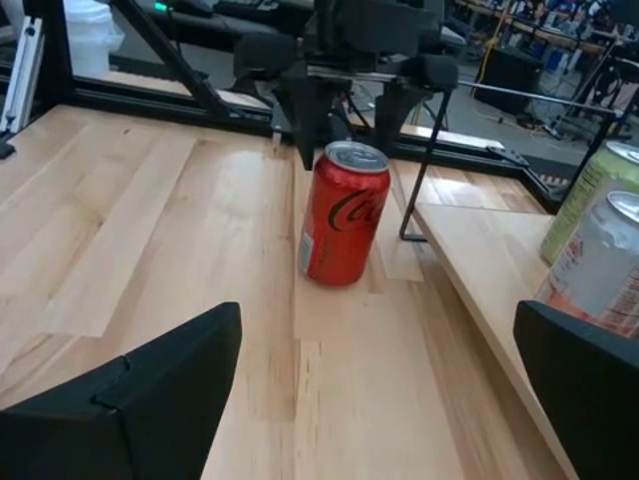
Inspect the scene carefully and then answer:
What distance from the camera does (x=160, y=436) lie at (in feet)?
0.230

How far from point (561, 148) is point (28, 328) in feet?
14.552

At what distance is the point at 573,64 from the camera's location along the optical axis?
4432mm

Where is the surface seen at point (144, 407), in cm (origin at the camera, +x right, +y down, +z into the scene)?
(-2.6, 2.5, 6.5)

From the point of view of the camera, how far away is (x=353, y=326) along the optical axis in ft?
1.211

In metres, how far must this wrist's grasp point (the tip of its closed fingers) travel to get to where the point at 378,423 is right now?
0.218

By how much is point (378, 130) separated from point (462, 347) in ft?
0.688

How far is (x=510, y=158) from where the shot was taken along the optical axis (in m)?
0.745

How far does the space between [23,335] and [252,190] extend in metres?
0.282

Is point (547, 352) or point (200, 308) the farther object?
point (200, 308)

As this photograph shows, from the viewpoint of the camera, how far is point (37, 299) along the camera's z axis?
33.4cm

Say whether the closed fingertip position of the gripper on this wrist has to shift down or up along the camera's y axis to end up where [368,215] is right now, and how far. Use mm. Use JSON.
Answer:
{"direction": "up", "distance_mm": 40}

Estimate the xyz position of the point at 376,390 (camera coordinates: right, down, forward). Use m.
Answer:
(0.043, 0.112, 0.319)

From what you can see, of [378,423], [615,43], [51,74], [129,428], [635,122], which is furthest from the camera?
[635,122]

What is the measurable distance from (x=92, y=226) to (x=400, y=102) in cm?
30.8

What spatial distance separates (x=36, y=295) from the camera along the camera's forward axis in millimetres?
337

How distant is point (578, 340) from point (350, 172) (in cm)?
27.3

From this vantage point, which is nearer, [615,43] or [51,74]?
[51,74]

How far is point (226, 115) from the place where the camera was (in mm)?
645

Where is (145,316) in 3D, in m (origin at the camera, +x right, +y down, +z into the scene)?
(-0.133, 0.059, 0.338)

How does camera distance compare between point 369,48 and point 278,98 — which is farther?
point 278,98

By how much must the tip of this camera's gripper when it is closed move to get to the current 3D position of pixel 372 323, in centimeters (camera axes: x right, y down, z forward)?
(3.0, 5.4, 26.8)

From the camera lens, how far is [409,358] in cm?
35.0

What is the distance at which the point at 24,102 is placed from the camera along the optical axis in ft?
1.820

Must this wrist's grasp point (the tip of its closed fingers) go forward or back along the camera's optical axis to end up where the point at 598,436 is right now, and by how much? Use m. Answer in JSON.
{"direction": "back", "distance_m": 0.034}

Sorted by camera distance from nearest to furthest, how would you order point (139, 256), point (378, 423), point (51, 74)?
1. point (378, 423)
2. point (139, 256)
3. point (51, 74)

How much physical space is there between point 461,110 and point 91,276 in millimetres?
4421
